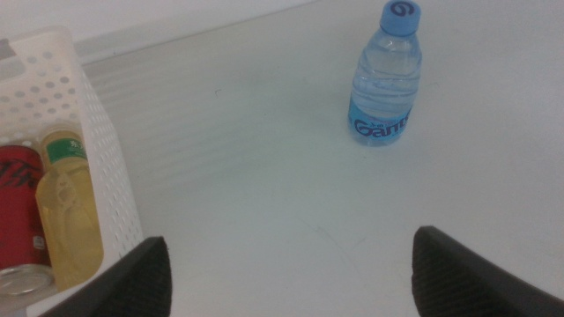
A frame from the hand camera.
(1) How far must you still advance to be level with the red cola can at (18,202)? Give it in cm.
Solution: 21.2 centimetres from the fingertips.
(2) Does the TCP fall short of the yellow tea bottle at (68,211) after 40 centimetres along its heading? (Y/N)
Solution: N
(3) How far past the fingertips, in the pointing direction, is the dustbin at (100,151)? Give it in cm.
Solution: Roughly 21.4 centimetres.
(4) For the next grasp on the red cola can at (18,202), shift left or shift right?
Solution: left
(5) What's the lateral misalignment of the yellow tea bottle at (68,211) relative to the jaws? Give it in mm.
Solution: Around 187 millimetres to the left.
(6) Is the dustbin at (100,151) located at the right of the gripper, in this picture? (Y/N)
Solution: N
